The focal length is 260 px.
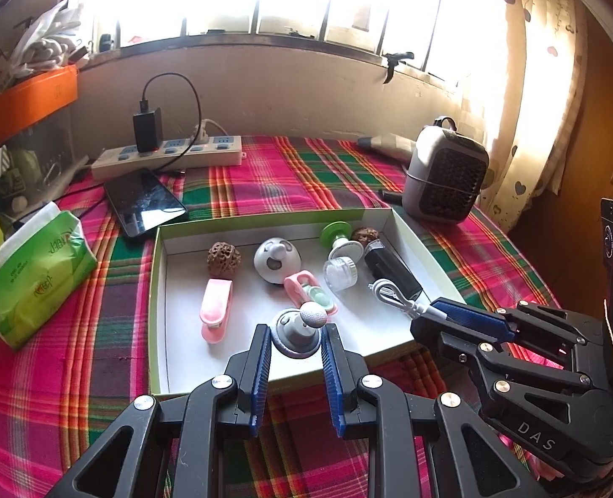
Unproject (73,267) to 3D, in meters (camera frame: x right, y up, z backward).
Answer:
(-0.201, -0.012, -0.157)

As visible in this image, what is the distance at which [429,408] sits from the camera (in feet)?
0.211

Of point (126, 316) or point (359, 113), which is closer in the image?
point (126, 316)

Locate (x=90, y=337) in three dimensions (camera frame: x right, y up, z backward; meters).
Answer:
(-0.173, -0.068, -0.144)

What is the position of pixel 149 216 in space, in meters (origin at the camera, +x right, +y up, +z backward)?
(-0.171, 0.038, -0.246)

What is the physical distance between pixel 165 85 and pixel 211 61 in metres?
0.101

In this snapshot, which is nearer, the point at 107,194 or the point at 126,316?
the point at 126,316

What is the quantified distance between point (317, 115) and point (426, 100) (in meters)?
0.301

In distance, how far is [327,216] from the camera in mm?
255

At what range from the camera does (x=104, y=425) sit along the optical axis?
10.2 cm

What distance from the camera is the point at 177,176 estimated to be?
0.333 meters

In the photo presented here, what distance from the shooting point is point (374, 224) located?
285 millimetres

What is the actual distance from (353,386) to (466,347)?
7.4cm

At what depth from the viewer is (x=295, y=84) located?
46.4cm

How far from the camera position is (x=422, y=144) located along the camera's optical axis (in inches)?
11.18

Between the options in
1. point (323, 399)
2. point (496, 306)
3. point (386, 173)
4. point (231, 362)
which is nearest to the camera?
point (231, 362)

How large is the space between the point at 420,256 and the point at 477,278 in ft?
0.357

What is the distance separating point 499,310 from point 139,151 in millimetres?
474

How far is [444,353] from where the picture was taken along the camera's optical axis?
4.45 inches

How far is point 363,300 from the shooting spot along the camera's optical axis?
8.68 inches

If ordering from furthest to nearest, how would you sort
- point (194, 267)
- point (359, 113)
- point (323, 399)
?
point (359, 113) → point (194, 267) → point (323, 399)

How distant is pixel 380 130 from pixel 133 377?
66.7 centimetres

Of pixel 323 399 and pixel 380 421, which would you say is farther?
pixel 323 399
